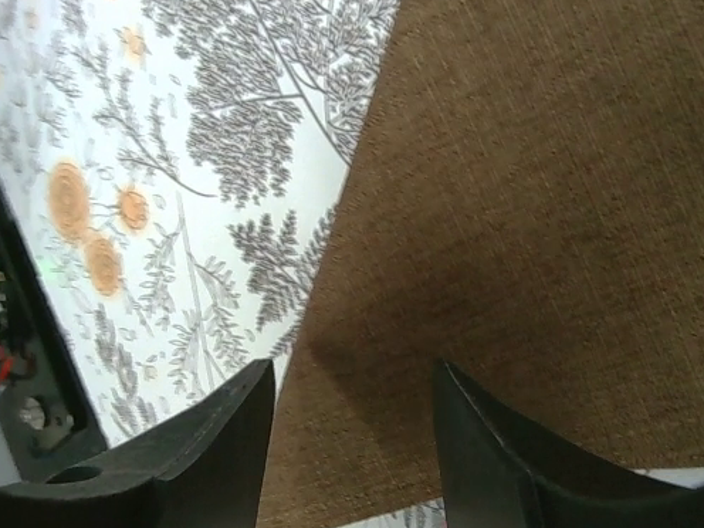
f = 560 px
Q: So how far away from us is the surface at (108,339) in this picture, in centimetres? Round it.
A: About 27 cm.
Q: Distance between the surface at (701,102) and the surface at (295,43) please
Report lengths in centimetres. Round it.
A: About 12 cm.
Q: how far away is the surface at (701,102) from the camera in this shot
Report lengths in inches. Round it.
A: About 5 in.
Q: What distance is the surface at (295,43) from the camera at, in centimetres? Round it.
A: About 18 cm.
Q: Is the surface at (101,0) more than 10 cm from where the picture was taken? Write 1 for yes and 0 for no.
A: 1
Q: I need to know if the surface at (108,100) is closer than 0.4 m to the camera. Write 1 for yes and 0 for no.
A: 1
